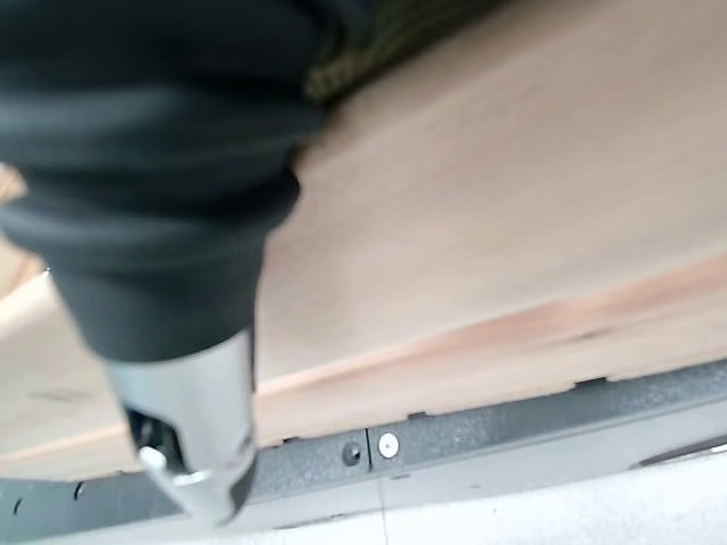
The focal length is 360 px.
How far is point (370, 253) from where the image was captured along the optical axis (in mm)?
88

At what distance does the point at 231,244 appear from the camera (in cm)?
6.1

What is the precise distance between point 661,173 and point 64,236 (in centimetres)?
11.1

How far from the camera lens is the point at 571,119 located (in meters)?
0.06

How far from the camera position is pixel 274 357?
5.23 inches

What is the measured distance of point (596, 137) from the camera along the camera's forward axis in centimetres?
6.6

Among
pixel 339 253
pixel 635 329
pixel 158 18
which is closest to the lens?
pixel 158 18

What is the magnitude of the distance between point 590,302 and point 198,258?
11.7cm

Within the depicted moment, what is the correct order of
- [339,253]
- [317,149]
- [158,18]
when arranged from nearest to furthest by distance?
[158,18] → [317,149] → [339,253]

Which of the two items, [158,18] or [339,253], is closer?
[158,18]

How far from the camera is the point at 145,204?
0.05 m

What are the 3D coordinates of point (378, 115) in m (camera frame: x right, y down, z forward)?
(0.005, -0.030, 0.060)

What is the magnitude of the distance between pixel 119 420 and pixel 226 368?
5.28 inches

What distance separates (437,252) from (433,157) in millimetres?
28

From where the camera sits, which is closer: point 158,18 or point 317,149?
point 158,18

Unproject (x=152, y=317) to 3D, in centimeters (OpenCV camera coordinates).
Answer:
(-3.6, 0.5, 6.7)

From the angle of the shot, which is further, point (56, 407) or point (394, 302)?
point (56, 407)

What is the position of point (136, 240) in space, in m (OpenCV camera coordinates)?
(-0.032, -0.008, 0.055)

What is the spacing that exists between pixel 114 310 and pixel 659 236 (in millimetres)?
125

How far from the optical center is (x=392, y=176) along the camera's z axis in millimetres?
70

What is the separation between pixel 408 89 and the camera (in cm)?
5.7

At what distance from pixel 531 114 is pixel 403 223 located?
31 mm

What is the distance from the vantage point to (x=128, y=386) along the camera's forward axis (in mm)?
77
